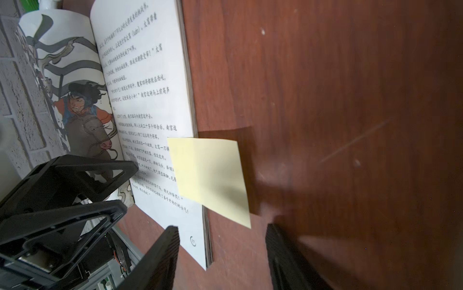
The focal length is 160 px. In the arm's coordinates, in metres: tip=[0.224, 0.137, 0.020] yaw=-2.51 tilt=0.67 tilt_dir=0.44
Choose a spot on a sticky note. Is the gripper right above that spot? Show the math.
Sticky note: at (210, 175)
Spot straight below the gripper: (241, 217)
Error right in the image ≈ -0.027 m
Error up in the image ≈ 0.020 m
Image right, in the arm's axes = (cos(yaw), sin(yaw)) = (cos(-2.51), sin(-2.51)) = (-0.807, -0.590)
Image up, in the arm's axes = (-sin(yaw), cos(yaw)) = (0.590, -0.807)
Move = error right · image right + error up · image up = -0.027 · (-0.807, -0.590) + 0.020 · (0.590, -0.807) = (0.034, 0.000) m
New position = tip + move = (0.224, 0.137) + (0.034, 0.000) = (0.258, 0.137) m
Distance to move = √(0.034² + 0.000²) = 0.034 m
Lined up (within 0.02 m)? 0.034 ≥ 0.02, so no
